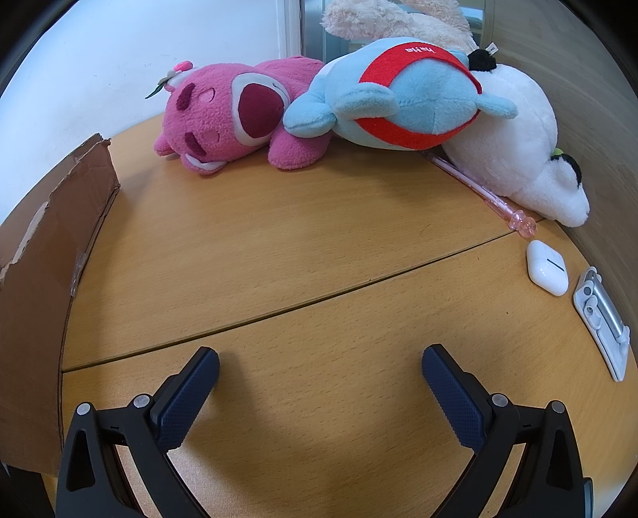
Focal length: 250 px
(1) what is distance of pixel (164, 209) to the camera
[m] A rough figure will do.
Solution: Roughly 0.18m.
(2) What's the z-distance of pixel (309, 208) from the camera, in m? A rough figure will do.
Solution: I'd say 0.17m.
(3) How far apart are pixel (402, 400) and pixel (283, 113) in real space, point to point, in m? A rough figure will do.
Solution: Around 0.24m.
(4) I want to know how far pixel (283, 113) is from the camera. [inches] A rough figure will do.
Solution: Roughly 8in.
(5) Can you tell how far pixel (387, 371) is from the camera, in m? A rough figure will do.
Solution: About 0.11m from the camera.
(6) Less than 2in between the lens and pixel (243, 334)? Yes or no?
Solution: no
